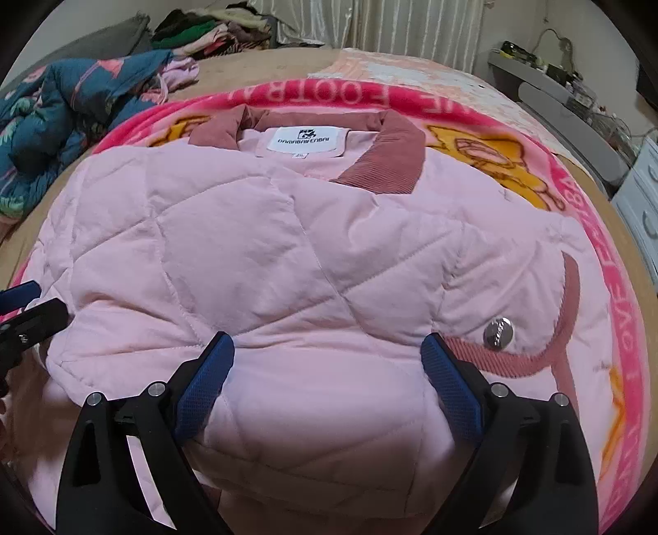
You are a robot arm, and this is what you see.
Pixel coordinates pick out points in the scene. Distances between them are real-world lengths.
direct distance the spot at (335, 350)–the spot at (434, 68) ... 50.1 inches
sensor-to-spot at (224, 254) distance ... 4.1 inches
the spot at (246, 348) depth estimate ... 3.9 inches
depth to the spot at (335, 350) ... 3.9 inches
the spot at (434, 68) camera distance ... 31.2 inches
